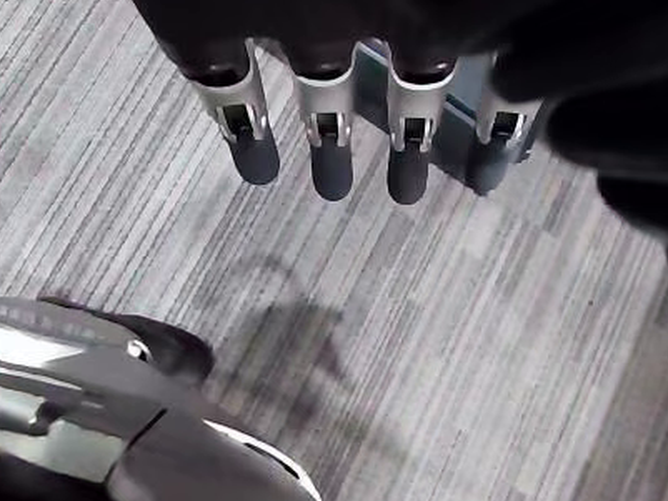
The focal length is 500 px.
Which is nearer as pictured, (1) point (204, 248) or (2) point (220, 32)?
(2) point (220, 32)

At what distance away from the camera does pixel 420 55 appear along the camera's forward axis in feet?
0.325

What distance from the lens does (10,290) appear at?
554mm

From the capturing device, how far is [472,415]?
2.014 ft

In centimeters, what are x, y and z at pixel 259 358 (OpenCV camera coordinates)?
(-8.5, 12.5, 58.3)

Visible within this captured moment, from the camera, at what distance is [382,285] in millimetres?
621

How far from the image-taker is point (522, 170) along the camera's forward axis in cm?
68.1

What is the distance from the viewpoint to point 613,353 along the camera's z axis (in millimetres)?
665

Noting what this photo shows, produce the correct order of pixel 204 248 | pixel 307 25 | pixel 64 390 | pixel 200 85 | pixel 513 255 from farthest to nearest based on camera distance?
pixel 513 255 > pixel 204 248 > pixel 64 390 > pixel 200 85 > pixel 307 25

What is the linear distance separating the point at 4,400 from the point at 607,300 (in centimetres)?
71.1

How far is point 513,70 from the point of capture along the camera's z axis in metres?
0.072

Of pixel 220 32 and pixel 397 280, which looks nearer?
pixel 220 32

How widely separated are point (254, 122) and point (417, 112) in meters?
0.045

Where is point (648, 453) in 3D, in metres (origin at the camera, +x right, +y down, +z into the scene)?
(0.448, 0.287, 0.650)

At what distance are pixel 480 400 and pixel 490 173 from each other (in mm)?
530

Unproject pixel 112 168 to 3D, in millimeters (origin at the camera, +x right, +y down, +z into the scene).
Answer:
(-232, -84, 584)

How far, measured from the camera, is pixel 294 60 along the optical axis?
0.399 ft

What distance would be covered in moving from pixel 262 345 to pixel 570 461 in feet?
1.438

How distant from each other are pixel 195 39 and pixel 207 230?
51.2 centimetres

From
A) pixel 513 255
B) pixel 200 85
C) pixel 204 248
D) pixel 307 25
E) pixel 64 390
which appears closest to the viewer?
pixel 307 25

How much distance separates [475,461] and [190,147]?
50.8 cm

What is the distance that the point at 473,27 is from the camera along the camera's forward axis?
71mm

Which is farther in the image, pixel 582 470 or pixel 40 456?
pixel 582 470
